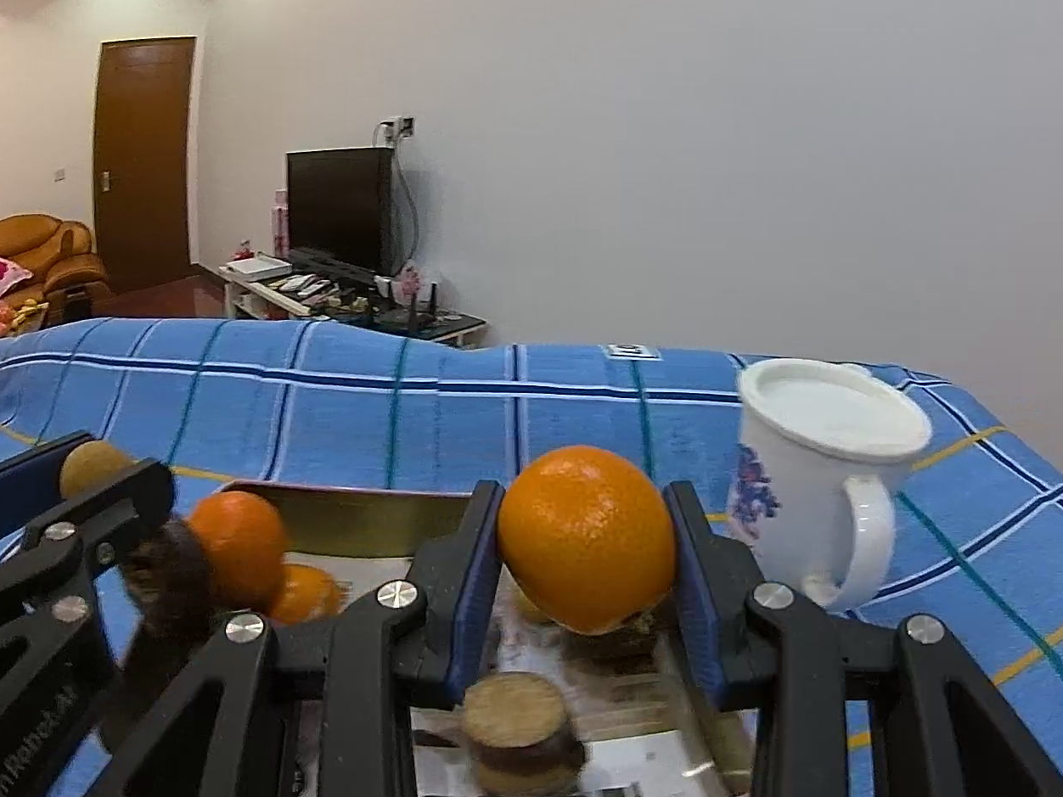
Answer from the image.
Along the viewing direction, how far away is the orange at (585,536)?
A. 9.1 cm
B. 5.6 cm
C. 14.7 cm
A
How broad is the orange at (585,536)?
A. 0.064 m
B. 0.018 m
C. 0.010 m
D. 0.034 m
D
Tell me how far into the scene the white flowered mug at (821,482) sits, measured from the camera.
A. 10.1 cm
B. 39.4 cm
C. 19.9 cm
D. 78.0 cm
C
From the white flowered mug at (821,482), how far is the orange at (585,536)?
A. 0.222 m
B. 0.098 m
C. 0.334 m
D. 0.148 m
D
